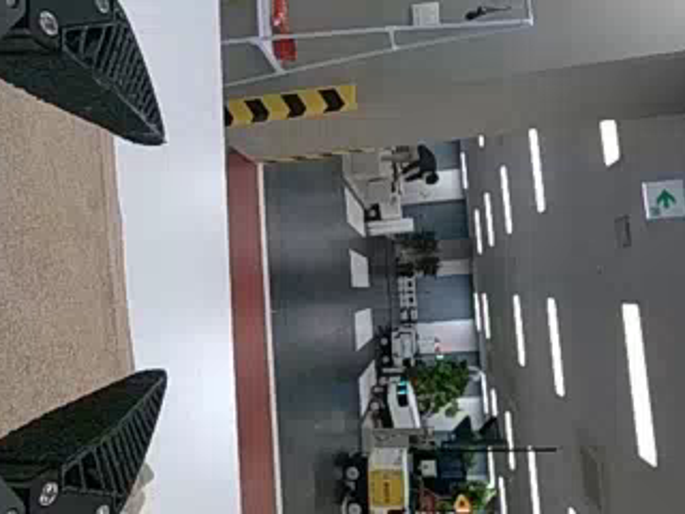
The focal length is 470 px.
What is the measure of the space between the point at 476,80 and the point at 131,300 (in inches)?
80.33

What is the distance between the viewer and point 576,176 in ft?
15.719

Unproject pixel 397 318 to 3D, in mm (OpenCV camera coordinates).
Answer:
(1162, 1297, 9902)

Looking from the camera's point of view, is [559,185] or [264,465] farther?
[559,185]

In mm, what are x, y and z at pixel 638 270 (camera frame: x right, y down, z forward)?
(2304, 108, 3563)

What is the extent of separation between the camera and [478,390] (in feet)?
32.407

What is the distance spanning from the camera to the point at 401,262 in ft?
32.759

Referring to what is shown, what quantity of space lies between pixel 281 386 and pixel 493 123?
2.290m

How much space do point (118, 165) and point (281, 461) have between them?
10.692 ft

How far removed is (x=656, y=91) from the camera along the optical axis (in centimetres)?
229.1

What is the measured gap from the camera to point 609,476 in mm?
4532

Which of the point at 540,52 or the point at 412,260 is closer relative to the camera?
the point at 540,52

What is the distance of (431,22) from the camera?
83.89 inches

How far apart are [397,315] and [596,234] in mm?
5849

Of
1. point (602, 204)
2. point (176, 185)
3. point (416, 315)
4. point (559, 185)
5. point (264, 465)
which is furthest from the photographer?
point (416, 315)

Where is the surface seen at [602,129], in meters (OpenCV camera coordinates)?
(2.253, -1.104, 3.972)

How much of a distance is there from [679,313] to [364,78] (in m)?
2.593

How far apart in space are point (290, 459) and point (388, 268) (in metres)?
6.860

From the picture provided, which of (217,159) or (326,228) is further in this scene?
(326,228)

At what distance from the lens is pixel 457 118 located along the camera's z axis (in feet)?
8.273

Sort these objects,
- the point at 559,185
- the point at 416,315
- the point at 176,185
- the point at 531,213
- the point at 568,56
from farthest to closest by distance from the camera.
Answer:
the point at 416,315, the point at 531,213, the point at 559,185, the point at 568,56, the point at 176,185

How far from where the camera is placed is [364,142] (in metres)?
2.781

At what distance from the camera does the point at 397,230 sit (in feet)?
30.200
